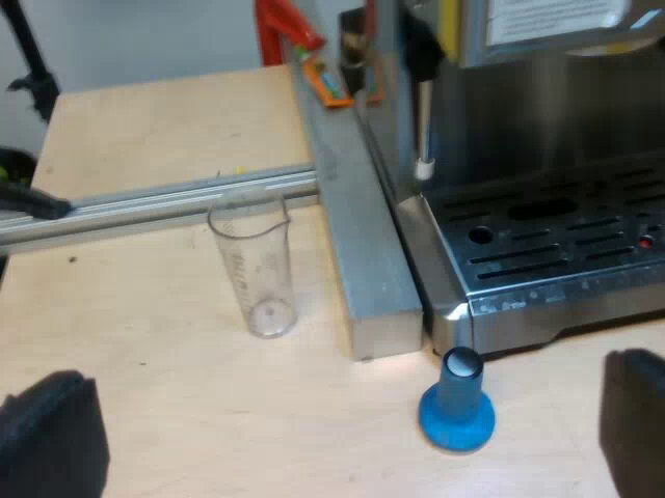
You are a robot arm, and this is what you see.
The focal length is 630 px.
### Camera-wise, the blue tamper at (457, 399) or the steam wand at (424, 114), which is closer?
blue tamper

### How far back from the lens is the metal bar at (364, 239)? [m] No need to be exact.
0.48

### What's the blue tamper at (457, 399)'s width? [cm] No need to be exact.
4

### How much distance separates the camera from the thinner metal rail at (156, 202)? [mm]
567

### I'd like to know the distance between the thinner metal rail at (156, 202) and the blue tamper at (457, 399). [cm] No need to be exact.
33

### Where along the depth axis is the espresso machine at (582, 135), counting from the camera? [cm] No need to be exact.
50

